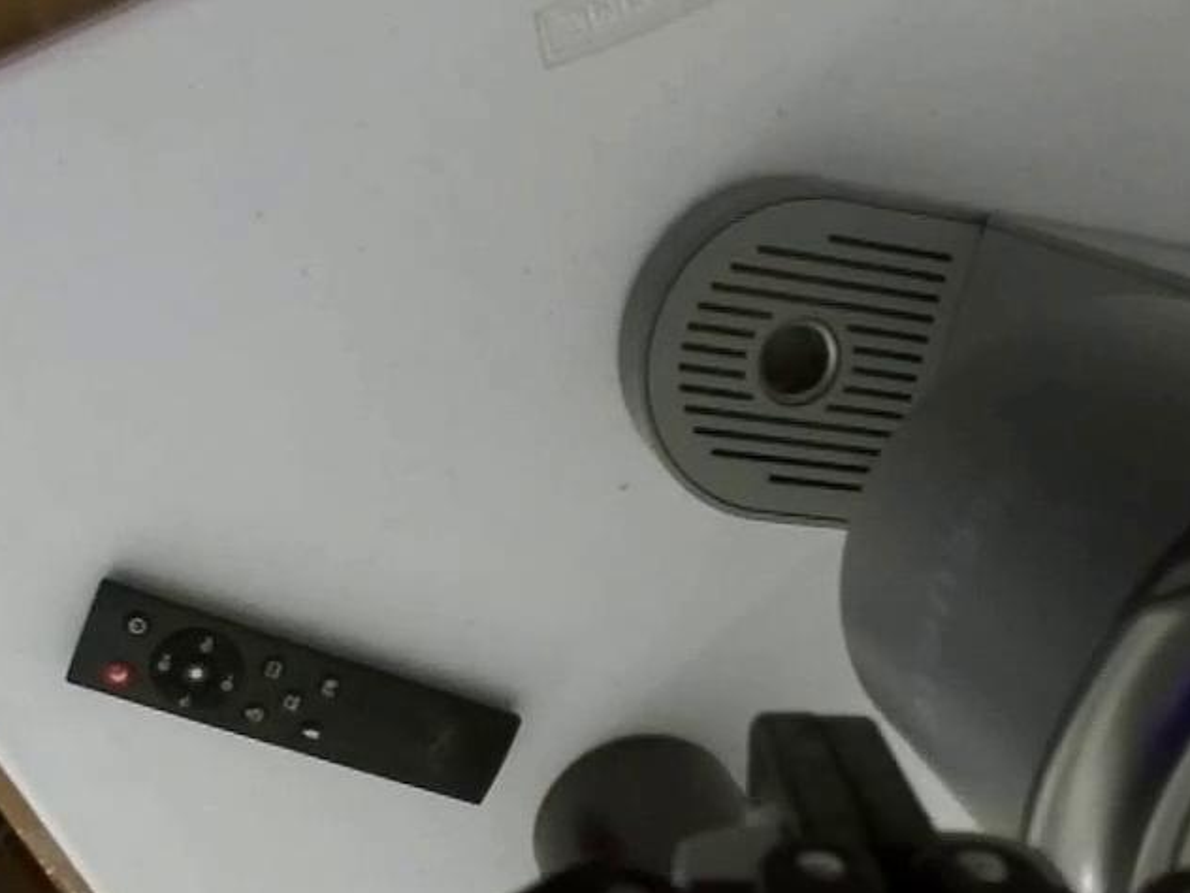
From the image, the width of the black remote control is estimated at 1.5 inches.
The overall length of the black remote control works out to 6.0 inches.
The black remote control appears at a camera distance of 18.3 inches.
